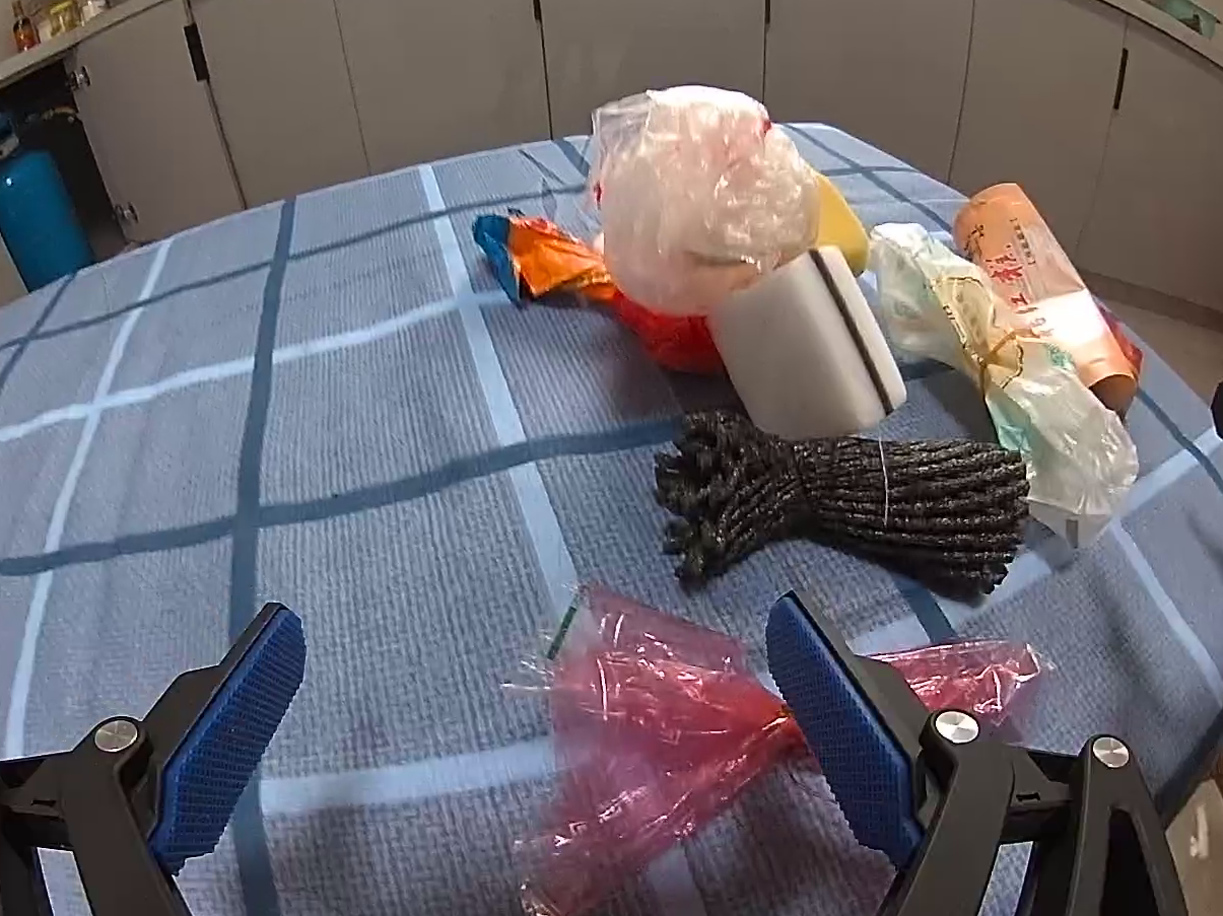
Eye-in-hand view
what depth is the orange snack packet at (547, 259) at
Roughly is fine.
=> 0.28 meters
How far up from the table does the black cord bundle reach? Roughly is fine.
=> 0.04 meters
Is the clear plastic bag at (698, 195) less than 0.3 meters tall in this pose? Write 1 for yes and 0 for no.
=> 1
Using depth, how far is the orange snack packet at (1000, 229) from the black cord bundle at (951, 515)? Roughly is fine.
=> 0.22 meters
